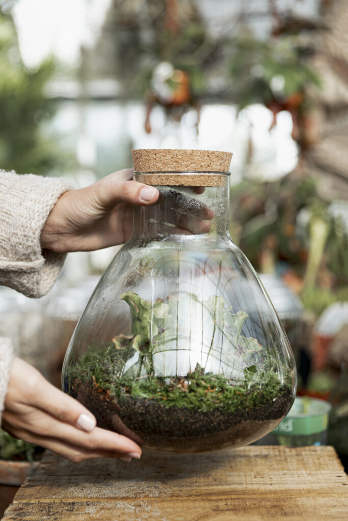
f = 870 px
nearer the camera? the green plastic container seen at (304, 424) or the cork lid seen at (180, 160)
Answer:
cork lid
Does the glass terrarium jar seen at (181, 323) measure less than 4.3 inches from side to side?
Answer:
No.
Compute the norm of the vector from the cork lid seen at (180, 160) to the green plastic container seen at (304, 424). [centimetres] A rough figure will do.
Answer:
38
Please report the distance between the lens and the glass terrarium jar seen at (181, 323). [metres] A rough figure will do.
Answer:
0.83
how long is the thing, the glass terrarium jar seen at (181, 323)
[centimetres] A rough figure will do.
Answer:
29
